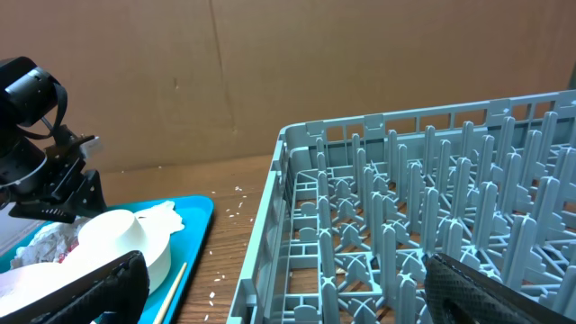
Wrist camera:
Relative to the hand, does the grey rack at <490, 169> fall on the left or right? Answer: right
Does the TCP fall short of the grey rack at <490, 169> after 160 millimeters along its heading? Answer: yes
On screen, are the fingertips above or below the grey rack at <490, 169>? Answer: below
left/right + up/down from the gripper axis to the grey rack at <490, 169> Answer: right 263 millimeters and down 94 millimeters
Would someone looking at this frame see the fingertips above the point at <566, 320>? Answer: yes
